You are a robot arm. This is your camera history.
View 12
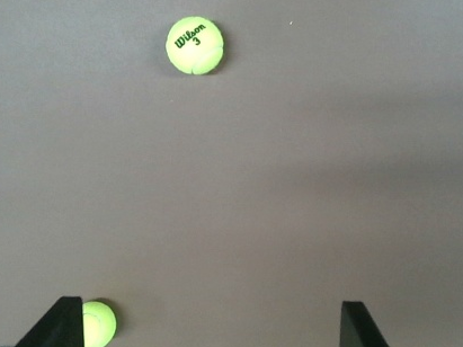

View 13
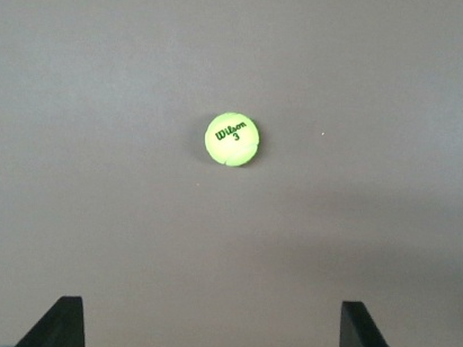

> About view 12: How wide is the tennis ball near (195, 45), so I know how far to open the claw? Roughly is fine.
Around 7 cm, I'd say.
